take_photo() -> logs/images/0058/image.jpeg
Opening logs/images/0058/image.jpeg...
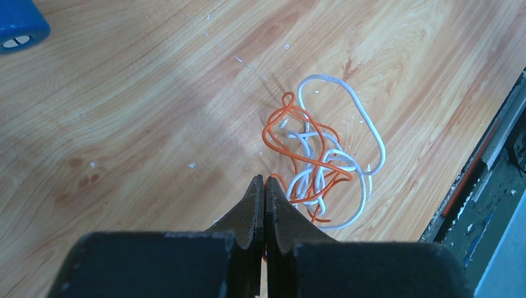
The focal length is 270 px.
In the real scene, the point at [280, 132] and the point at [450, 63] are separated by two hundred twenty-nine millimetres, point to point.
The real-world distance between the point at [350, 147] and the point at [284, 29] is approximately one hundred nine millimetres.
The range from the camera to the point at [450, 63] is two hundred ninety millimetres.
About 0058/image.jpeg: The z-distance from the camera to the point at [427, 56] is two hundred sixty-nine millimetres.
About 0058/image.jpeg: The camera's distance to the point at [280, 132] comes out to one hundred ninety-two millimetres.
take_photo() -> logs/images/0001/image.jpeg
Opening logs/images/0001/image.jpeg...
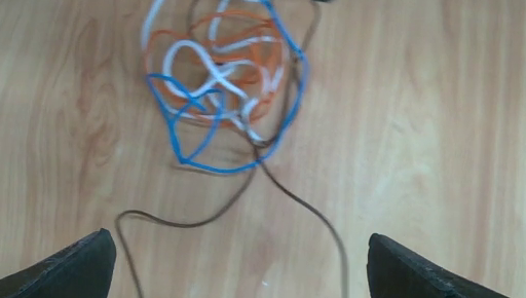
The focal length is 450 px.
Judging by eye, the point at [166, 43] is two hundred fifty-nine millimetres from the camera.
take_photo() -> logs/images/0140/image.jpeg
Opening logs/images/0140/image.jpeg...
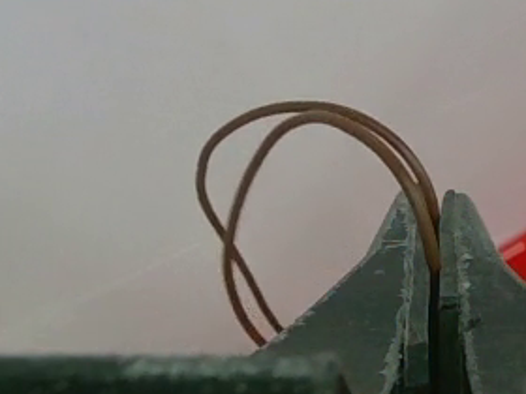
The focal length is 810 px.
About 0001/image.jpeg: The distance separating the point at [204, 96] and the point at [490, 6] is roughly two hundred four millimetres.
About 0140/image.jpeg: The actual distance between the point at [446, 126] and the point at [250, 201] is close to one hundred thirty-three millimetres.
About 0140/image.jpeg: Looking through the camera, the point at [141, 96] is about three hundred ninety-eight millimetres away.
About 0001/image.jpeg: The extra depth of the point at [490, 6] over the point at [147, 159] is sixty-four millimetres.
